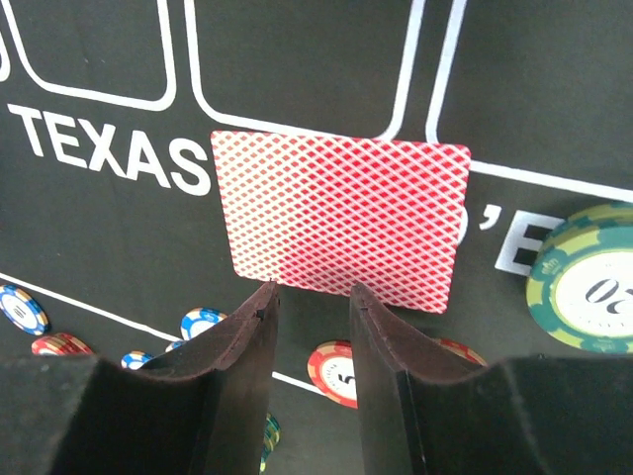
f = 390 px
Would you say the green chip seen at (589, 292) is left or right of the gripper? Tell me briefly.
Going by the photo, right.
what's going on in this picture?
a black gripper is over a dark poker mat with a red-patterned playing card and some colored poker chips on it.
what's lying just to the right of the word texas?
a playing card
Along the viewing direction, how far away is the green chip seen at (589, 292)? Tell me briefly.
Looks like 100 millimeters.
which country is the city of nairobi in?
kenya
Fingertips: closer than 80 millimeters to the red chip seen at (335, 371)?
yes
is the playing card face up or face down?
down
